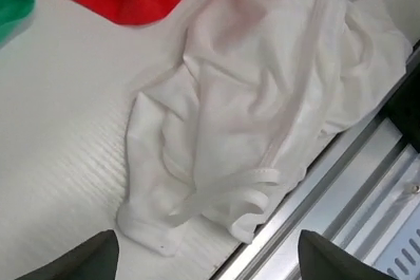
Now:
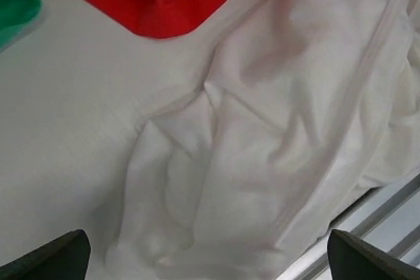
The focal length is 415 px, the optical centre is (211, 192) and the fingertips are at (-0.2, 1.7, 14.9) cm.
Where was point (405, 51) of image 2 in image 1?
[343, 15]
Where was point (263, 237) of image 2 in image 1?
[256, 169]
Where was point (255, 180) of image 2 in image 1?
[241, 126]
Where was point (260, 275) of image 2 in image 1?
[260, 209]
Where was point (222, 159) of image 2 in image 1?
[209, 113]
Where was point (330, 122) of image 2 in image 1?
[294, 73]
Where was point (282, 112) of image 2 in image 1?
[253, 70]
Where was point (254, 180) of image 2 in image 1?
[240, 126]
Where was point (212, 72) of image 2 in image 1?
[188, 47]
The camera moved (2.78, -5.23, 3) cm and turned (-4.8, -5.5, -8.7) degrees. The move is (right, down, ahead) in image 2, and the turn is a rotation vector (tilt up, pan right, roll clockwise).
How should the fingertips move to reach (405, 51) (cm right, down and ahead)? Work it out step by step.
Same point in image 1: (343, 15)
Lens distortion: small
Without the rotation = (343, 15) rotated by (4.8, 5.5, 8.7) degrees = (425, -8)
Parallax in y = -8 - 51 = -59 px
Pixels from centre = -8 - 192 = -200 px
Depth = (focal length * move down - pixels from centre * move ahead) / parallax = (415 * (-5.23) - (-200) * 3) / (-59) = (-2170.45 - (-600)) / (-59) = -1570.45 / (-59) = 26.6 cm
Right of the camera: about 12.6 cm
Down from the camera: about -9.1 cm
From the fingertips = (right, down, depth) - fingertips = (12.6, -9.1, 26.6) - (-0.2, 1.7, 14.9) = (12.8, -10.8, 11.7) cm
Would closing now pinch that exact spot? no
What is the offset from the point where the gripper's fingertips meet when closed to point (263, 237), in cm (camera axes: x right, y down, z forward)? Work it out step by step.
Same point in image 1: (256, 169)
Lens distortion: small
Without the rotation = (256, 169) rotated by (4.8, 5.5, 8.7) degrees = (303, 144)
Parallax in y = 144 - 237 = -93 px
Pixels from centre = 144 - 192 = -48 px
Depth = (focal length * move down - pixels from centre * move ahead) / parallax = (415 * (-5.23) - (-48) * 3) / (-93) = (-2170.45 - (-144)) / (-93) = -2026.45 / (-93) = 21.8 cm
Right of the camera = (x - centre x) * depth / focal length = (263 - 211) * 21.8 / 415 = 2.7 cm
Down from the camera = (y - centre y) * depth / focal length = (237 - 192) * 21.8 / 415 = 2.4 cm
From the fingertips = (right, down, depth) - fingertips = (2.7, 2.4, 21.8) - (-0.2, 1.7, 14.9) = (2.9, 0.7, 6.9) cm
Would closing now pinch that exact spot? no
